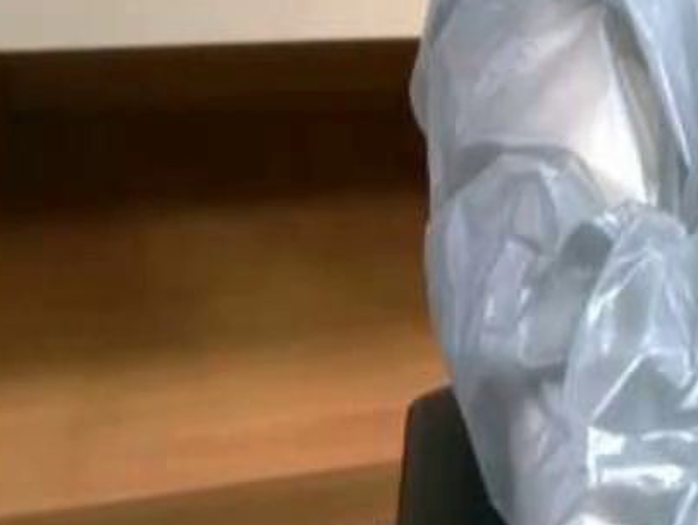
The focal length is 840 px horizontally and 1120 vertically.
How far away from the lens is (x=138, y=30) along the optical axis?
1.082 ft

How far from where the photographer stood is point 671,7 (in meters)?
0.113

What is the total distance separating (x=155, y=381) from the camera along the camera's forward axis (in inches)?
20.37

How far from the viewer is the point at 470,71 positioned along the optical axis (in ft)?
0.393

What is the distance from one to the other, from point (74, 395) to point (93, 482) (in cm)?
5.2

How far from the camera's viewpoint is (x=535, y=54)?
0.376 ft

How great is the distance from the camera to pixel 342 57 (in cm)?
71.2

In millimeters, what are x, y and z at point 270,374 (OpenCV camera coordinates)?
(-46, 52, 523)

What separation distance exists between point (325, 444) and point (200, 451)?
71 mm

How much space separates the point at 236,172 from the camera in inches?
25.27

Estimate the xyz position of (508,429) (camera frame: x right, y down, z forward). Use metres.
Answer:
(0.020, 0.015, 0.102)

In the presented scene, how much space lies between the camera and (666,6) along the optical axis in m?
0.113

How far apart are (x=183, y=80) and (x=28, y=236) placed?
0.538ft

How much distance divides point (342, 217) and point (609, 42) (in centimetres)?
50.7

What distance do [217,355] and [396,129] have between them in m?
0.233

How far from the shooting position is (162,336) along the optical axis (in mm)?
539

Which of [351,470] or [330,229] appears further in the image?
[330,229]

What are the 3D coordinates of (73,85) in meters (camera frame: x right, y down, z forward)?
(-0.206, -0.099, 0.680)

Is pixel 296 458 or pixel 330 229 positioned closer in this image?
pixel 296 458

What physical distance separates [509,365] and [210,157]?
22.32 inches
